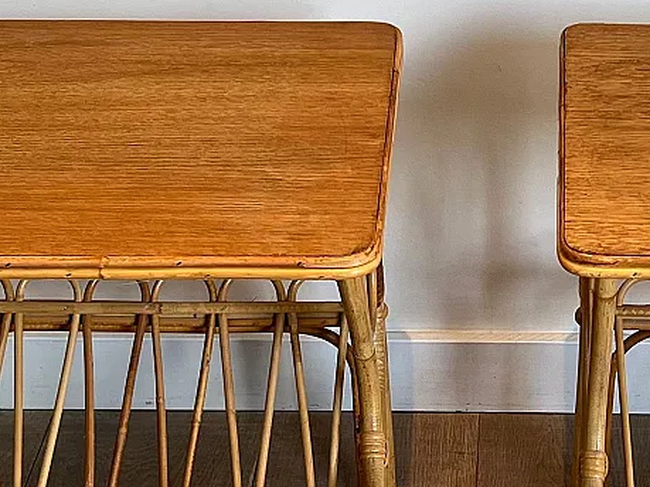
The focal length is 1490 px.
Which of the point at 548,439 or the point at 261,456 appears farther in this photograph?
the point at 548,439

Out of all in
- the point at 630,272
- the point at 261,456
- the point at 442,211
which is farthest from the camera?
the point at 442,211

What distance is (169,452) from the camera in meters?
2.13

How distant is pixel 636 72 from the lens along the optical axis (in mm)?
1560

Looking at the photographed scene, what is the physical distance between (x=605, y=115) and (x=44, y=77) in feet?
1.94

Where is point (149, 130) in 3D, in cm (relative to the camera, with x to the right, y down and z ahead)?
(-17, -11, 151)

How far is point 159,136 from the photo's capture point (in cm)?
150

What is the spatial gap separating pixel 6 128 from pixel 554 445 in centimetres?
93

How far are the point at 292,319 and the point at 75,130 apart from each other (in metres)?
0.38

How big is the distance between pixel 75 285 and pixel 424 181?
18.9 inches

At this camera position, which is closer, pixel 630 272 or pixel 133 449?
pixel 630 272

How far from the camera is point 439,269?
6.68 feet

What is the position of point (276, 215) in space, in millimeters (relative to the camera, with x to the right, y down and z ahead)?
(-43, -25, 1365)

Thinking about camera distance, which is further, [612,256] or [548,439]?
[548,439]

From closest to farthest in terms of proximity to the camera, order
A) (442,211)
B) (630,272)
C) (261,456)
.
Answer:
(630,272), (261,456), (442,211)

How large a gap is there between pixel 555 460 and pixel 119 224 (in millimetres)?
900

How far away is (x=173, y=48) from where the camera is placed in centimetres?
167

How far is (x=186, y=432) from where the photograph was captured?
216cm

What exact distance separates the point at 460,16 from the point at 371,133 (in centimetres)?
41

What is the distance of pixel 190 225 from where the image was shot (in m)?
1.36

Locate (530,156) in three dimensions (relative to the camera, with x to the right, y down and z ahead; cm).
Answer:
(27, -11, 192)

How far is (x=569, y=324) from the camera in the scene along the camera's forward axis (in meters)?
2.07

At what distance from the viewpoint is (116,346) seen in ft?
7.11
